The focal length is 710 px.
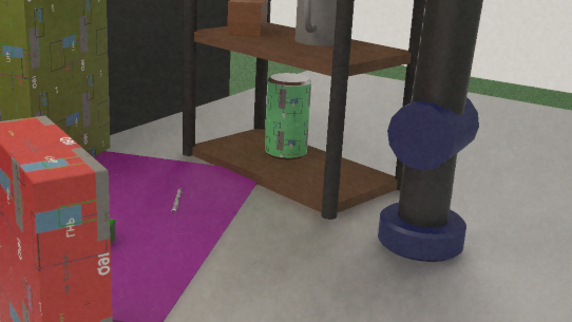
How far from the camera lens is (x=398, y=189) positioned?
1043 mm

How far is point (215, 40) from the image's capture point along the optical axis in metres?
1.029

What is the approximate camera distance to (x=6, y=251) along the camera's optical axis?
0.587 metres

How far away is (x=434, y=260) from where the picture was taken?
840mm

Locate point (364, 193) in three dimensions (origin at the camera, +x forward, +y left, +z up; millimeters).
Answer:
(989, -106, -44)

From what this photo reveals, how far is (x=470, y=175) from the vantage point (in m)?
1.114

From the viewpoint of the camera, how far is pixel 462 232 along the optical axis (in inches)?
33.47

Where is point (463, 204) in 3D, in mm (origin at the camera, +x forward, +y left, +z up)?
(1009, -242, -58)

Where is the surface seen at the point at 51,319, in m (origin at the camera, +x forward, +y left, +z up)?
(0.520, 0.175, -0.118)

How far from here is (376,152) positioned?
1.191 meters

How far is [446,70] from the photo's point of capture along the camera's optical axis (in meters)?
0.782

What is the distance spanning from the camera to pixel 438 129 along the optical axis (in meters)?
0.790
